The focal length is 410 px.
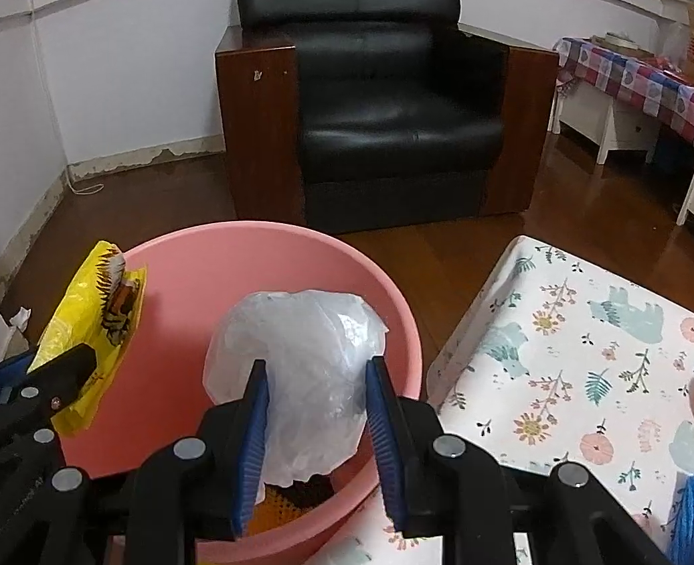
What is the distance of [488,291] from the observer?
0.306 meters

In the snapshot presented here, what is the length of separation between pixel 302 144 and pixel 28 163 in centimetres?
108.4

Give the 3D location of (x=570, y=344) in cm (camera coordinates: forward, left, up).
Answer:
(24.6, -15.0, -4.2)

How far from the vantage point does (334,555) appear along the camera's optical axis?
152 millimetres

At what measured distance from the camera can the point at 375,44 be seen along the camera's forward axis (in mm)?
1194

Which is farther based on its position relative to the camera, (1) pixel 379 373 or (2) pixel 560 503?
(1) pixel 379 373

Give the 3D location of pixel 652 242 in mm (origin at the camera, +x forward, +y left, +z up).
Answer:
(1172, -1100, 130)

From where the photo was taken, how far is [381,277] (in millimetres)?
240

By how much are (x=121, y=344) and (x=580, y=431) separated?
0.246 metres

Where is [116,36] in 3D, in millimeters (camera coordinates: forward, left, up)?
(1190, 875, 942)

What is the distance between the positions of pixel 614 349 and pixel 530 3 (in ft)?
6.131

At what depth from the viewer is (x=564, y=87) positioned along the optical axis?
1.678 m

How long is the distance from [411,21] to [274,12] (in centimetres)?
47.7

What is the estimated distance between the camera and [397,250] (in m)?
1.104

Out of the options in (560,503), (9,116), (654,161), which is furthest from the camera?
(654,161)

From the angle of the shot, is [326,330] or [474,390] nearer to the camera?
[326,330]

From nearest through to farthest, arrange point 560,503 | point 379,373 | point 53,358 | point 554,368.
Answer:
1. point 560,503
2. point 379,373
3. point 53,358
4. point 554,368

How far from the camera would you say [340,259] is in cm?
26.1

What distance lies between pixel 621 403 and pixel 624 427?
0.018m

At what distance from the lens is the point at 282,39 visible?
2.850ft

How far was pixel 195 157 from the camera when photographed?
5.221 feet

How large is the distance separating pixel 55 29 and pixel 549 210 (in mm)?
1988

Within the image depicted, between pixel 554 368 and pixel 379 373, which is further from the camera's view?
pixel 554 368
